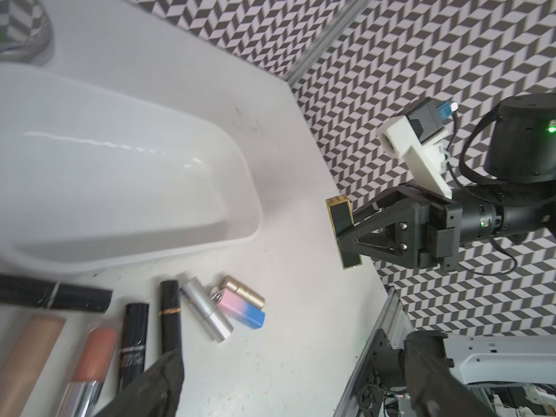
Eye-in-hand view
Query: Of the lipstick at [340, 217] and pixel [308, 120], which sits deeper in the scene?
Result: Pixel [308, 120].
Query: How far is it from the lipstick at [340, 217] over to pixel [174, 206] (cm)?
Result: 21.3 cm.
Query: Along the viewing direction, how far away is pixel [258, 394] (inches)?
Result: 11.2 in.
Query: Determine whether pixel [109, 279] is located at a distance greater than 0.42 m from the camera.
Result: No.
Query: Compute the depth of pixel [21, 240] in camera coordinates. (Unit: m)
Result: 0.198 m.
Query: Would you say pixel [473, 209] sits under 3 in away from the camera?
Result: No.
